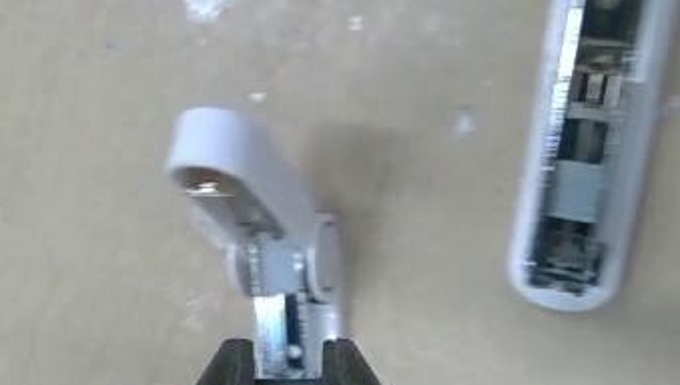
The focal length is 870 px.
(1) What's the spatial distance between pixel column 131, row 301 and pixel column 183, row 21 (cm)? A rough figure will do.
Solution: It comes to 10 cm.
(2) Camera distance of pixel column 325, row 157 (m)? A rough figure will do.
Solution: Its depth is about 0.27 m.
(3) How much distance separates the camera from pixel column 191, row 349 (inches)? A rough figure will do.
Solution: Roughly 11 in.
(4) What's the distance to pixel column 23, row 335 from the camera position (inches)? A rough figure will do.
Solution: Roughly 12 in.
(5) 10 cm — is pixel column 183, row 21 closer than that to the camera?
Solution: no
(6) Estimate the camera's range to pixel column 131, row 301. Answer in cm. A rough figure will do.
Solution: 29 cm.
